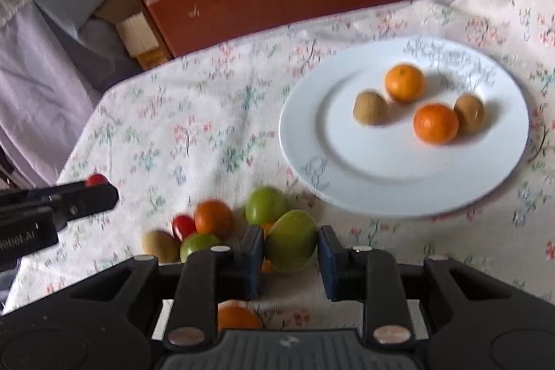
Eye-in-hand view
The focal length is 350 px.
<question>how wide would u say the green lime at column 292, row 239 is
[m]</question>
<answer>approx. 0.020 m</answer>
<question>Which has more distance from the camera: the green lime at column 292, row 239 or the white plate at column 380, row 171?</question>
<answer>the white plate</answer>
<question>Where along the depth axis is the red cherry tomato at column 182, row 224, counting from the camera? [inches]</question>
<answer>approx. 9.9 in</answer>
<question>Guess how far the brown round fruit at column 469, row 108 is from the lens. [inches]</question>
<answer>approx. 9.0 in</answer>
